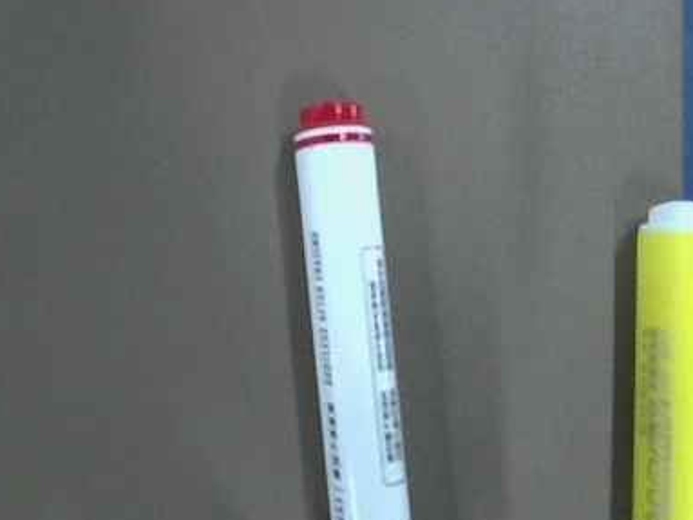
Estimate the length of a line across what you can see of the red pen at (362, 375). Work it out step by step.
Actual size ≈ 1.5 cm
Edge pixels: (317, 380), (394, 372)
Apparent size = √((394 − 317)² + (380 − 372)²) = 77 px
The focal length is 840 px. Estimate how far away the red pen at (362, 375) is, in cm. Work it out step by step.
Distance = focal length × actual size ÷ apparent size = 840 × 1.5 ÷ 77 = 16.4 cm
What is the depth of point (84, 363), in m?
0.170
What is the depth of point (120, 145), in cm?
17.4
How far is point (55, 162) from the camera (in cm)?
17.4
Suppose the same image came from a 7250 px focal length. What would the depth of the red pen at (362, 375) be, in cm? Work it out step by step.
Distance = focal length × actual size ÷ apparent size = 7250 × 1.5 ÷ 77 = 141.2 cm
